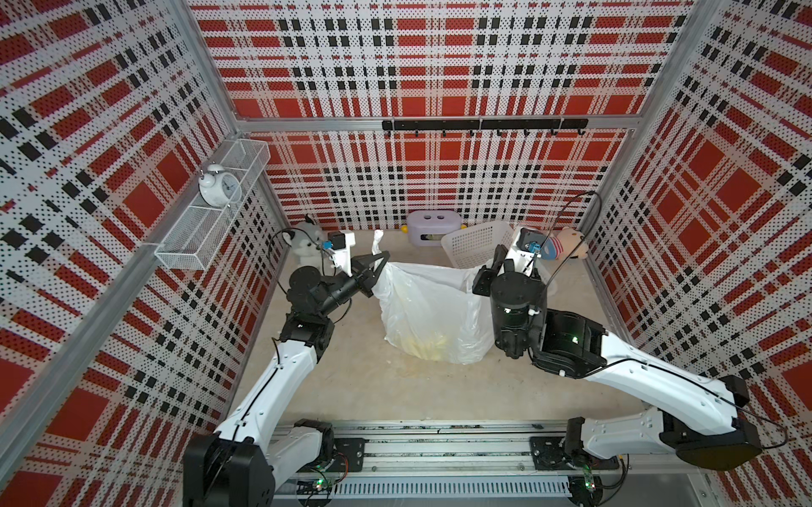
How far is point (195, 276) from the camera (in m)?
0.77
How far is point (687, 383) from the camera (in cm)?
40.3
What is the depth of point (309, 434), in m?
0.62
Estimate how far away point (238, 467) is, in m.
0.38
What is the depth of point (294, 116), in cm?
90.7
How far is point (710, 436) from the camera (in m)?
0.41
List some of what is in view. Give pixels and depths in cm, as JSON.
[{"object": "white wire mesh shelf", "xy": [193, 239], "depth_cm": 70.0}, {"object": "metal base rail", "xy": [435, 463], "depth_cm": 74.3}, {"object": "white alarm clock", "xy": [219, 188], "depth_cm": 70.8}]
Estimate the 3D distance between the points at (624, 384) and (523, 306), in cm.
18.4
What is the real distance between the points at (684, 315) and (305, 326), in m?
0.92
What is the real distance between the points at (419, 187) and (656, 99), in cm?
73.6
